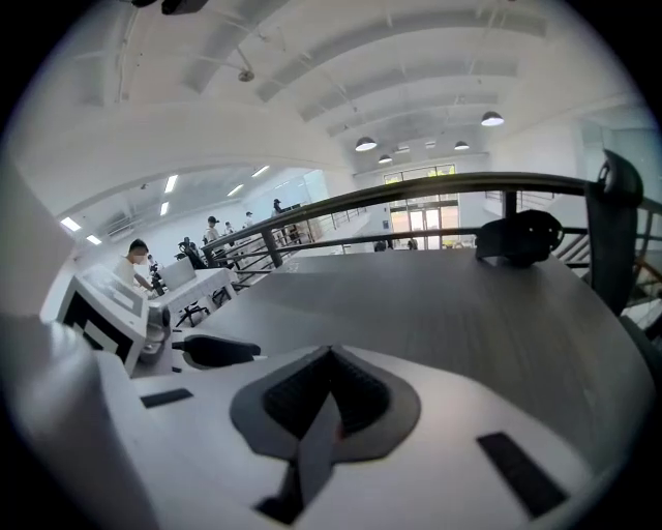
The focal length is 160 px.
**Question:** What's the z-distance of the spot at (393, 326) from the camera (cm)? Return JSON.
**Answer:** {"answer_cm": 28.6}

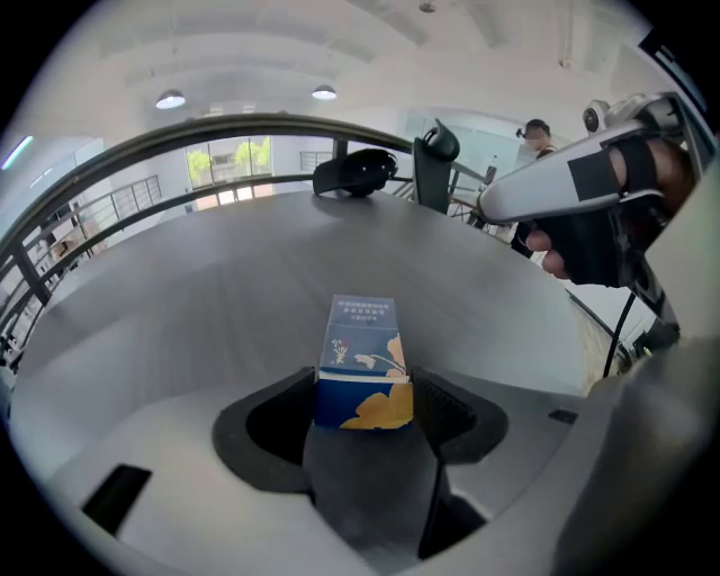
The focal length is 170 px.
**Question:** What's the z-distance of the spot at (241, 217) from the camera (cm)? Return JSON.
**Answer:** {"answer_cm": 31.7}

